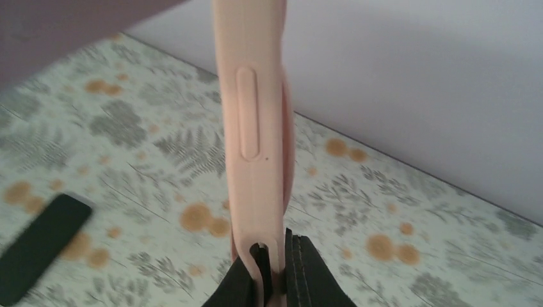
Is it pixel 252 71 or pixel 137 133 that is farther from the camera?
pixel 137 133

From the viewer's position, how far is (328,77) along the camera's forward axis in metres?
0.43

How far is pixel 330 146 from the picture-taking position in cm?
49.4

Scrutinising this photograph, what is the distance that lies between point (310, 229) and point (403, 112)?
22.2 centimetres

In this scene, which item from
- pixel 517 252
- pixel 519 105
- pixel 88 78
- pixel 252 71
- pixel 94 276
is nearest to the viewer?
pixel 252 71

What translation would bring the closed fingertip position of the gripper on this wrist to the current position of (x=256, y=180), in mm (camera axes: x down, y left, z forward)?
(-29, 5, -41)

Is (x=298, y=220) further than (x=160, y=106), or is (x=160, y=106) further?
(x=160, y=106)

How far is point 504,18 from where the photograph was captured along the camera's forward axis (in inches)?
10.35

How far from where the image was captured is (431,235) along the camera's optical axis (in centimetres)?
41.4

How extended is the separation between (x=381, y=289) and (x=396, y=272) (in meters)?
0.03

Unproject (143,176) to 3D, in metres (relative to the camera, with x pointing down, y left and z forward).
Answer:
(0.033, 0.213, 0.453)

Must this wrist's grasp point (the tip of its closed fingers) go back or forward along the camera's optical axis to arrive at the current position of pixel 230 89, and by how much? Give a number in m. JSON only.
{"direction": "back", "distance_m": 0.047}

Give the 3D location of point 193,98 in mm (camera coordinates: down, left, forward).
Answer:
(-113, 158, 544)

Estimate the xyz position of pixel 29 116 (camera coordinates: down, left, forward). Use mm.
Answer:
(-75, 455, 510)

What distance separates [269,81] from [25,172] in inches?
22.59

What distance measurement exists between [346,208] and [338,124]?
0.515 feet

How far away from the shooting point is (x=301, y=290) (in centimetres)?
6.1

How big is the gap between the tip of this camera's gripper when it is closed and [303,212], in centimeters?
34.0

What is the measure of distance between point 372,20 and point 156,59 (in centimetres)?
46.4

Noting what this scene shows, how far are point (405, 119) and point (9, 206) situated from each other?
62.0 cm

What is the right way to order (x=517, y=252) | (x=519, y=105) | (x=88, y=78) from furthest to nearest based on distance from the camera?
1. (x=88, y=78)
2. (x=517, y=252)
3. (x=519, y=105)

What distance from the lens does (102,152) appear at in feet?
1.55

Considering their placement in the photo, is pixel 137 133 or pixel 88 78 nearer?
pixel 137 133

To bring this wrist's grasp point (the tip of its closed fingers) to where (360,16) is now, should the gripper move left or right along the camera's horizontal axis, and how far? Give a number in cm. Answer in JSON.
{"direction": "right", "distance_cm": 10.5}

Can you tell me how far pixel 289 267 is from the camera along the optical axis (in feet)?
0.23

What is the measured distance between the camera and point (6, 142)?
47.8 centimetres

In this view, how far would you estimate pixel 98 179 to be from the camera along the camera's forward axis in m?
0.45
